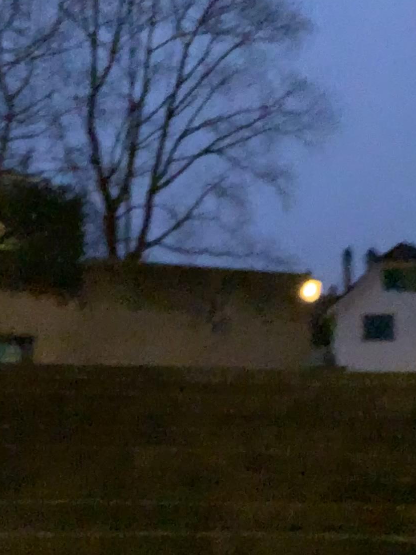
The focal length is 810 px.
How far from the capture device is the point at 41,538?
4.21 m

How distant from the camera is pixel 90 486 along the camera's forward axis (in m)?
4.84

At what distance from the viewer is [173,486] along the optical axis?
193 inches

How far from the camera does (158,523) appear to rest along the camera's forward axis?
4.41 m
